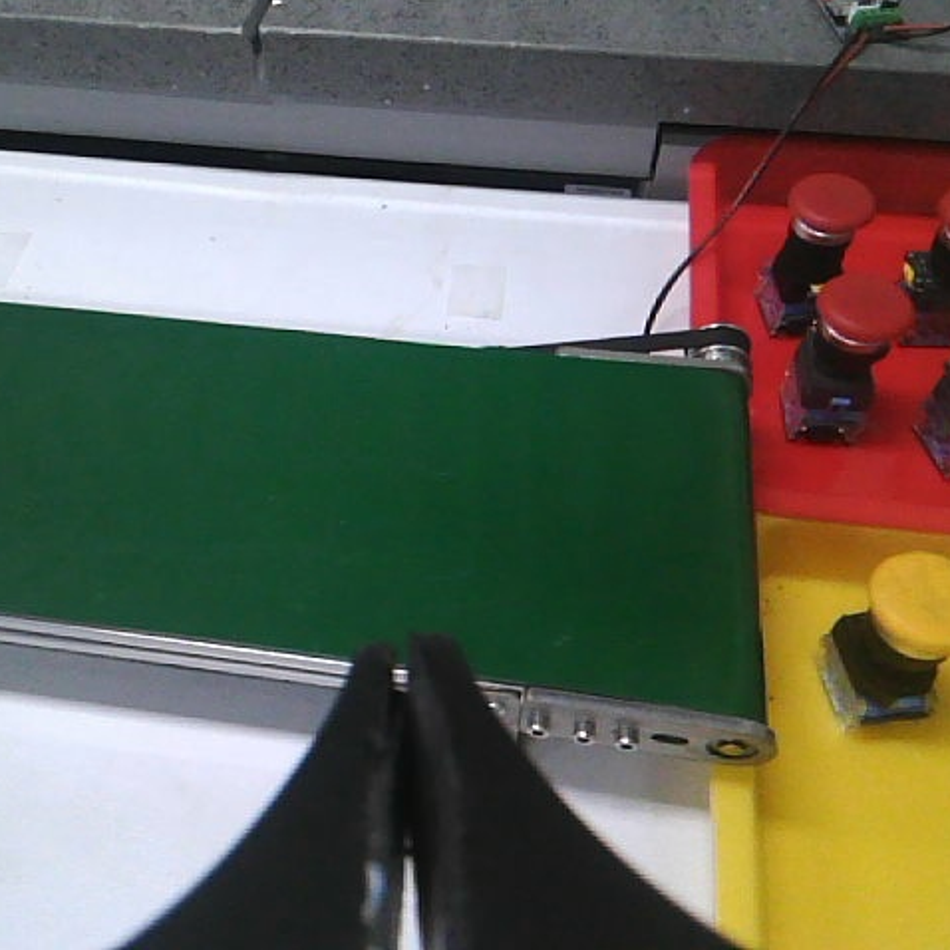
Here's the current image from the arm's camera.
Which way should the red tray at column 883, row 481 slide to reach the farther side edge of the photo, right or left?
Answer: left
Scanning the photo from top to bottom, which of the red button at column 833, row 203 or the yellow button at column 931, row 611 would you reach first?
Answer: the red button
